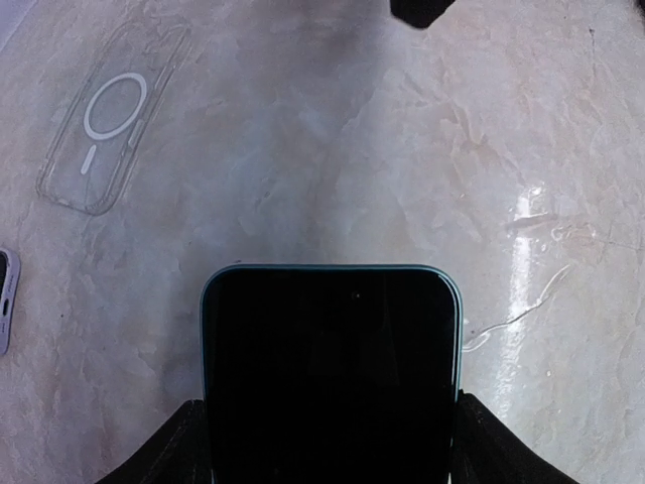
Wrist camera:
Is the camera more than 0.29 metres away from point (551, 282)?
Nope
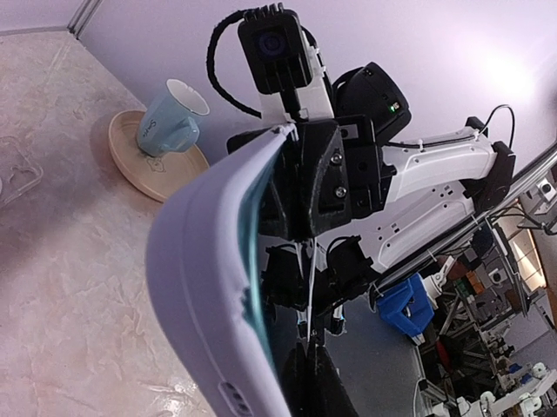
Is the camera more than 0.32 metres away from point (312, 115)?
Nope
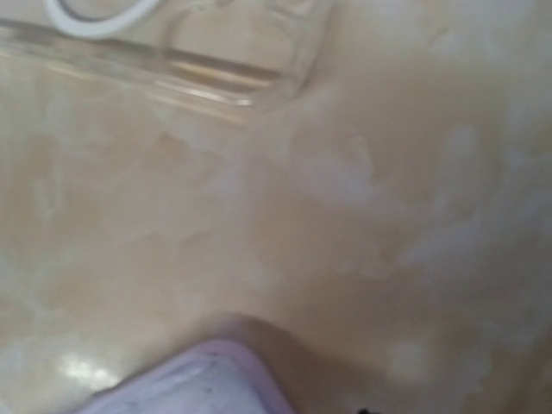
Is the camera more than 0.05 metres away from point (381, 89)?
Yep
